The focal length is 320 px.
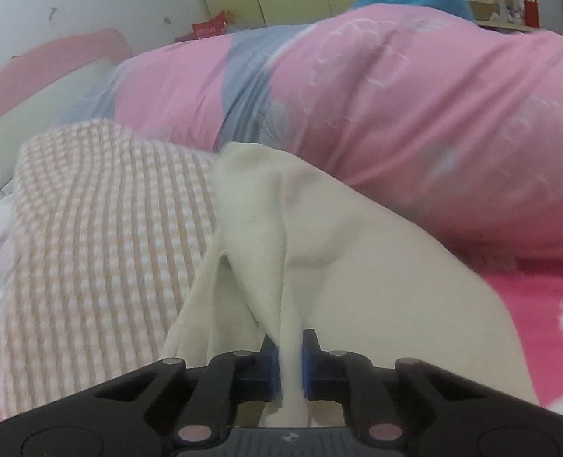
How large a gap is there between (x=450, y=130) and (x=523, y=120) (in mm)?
63

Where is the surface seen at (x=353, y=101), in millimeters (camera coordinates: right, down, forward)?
(57, -103, 247)

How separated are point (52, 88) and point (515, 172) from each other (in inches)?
47.35

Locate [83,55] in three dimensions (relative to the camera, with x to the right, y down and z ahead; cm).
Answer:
(-71.9, -65.0, 91.3)

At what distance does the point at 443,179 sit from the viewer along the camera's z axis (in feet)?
0.79

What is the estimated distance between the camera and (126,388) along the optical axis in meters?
0.07

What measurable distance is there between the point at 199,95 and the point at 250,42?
0.07m

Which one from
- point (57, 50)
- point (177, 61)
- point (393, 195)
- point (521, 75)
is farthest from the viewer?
point (57, 50)

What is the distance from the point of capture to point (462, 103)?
207 mm

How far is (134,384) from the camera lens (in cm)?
7.4

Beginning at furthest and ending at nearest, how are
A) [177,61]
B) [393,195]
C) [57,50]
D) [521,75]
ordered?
1. [57,50]
2. [177,61]
3. [393,195]
4. [521,75]

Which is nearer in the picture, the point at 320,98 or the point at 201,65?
the point at 320,98

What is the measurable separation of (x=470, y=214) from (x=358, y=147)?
0.383 ft

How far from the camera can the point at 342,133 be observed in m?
0.26

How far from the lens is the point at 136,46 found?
1192mm

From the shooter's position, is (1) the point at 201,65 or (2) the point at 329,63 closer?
(2) the point at 329,63

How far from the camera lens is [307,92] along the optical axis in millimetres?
255

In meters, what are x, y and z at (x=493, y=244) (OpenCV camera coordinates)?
(0.223, 0.012, 0.294)

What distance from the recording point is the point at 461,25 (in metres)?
0.20

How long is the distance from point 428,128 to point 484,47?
0.09m

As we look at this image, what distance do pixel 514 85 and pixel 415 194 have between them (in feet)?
0.42

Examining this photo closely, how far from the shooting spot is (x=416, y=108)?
0.22m
